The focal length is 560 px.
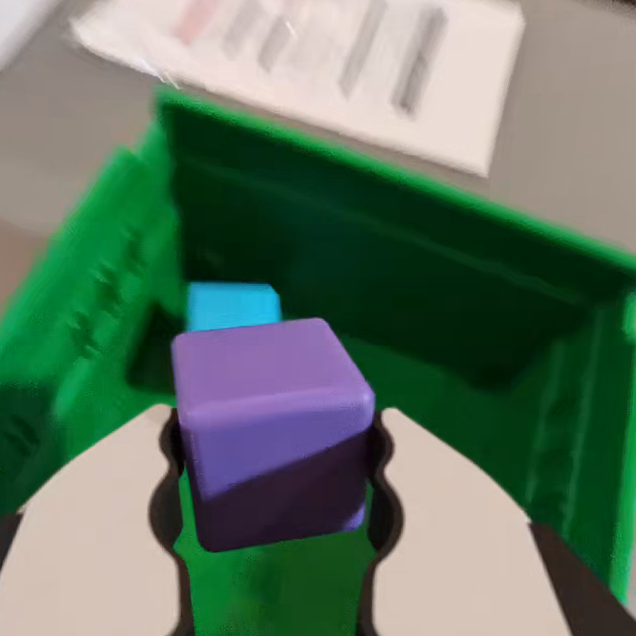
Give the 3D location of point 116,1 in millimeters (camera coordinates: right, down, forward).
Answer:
(-144, -207, 438)

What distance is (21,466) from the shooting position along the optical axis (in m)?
0.195

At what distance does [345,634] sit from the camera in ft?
0.742

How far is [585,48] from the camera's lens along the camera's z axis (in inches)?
19.65

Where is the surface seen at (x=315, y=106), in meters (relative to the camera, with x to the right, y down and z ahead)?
(-0.005, -0.131, 0.415)

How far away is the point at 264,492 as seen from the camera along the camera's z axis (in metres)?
0.121

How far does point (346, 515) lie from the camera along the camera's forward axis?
0.129 m

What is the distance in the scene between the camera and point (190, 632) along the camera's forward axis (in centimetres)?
6.7

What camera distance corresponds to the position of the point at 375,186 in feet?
0.811

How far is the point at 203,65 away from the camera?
418 millimetres

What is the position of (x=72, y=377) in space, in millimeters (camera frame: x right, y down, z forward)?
(-101, 27, 220)

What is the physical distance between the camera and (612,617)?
0.072 metres
